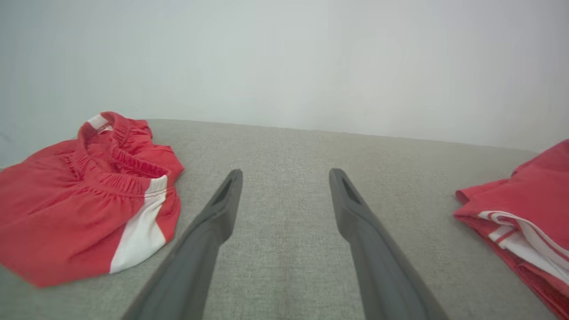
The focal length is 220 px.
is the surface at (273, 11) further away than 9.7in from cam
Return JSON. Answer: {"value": true}
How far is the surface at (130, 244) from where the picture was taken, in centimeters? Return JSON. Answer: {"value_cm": 16.1}
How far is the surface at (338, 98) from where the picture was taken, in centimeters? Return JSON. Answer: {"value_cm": 55.2}
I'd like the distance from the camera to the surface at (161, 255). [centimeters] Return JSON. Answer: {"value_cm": 17.1}
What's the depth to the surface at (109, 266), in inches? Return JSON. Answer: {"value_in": 6.0}
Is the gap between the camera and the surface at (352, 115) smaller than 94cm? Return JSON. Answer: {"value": true}
